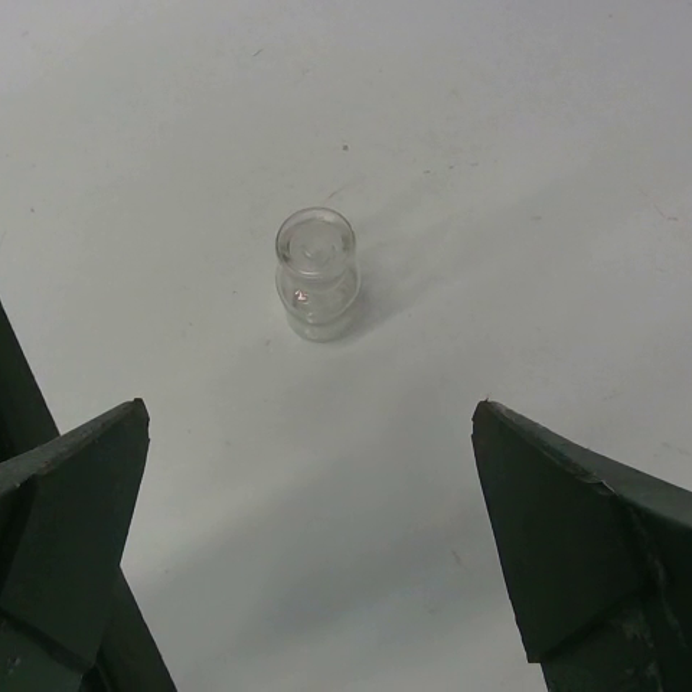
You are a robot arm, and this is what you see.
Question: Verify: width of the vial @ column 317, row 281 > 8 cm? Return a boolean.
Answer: false

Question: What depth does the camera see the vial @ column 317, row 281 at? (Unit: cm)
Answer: 27.1 cm

